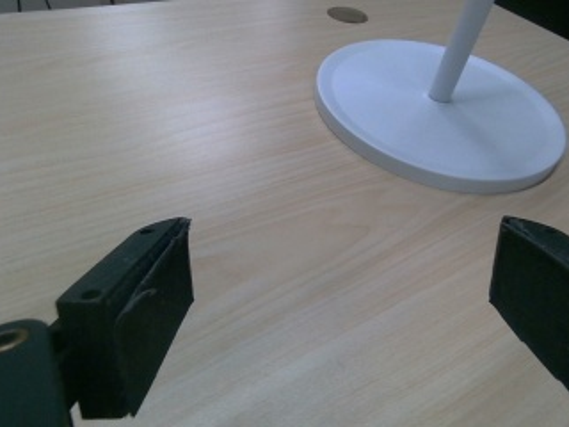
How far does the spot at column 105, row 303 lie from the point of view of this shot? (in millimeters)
64

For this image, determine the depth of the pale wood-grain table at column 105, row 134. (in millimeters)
268

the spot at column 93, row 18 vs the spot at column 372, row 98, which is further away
spot at column 93, row 18

